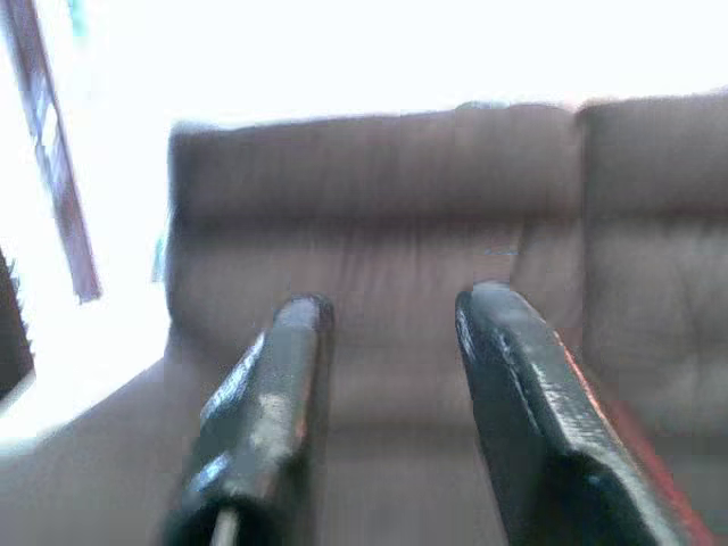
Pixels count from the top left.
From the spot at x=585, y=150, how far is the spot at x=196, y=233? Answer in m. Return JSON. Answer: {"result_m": 0.647}
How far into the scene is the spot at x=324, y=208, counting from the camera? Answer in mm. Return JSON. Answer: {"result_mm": 722}
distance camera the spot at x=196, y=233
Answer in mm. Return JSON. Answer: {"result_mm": 770}
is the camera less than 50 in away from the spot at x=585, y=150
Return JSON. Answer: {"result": true}
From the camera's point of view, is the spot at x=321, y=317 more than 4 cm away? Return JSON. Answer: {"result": true}
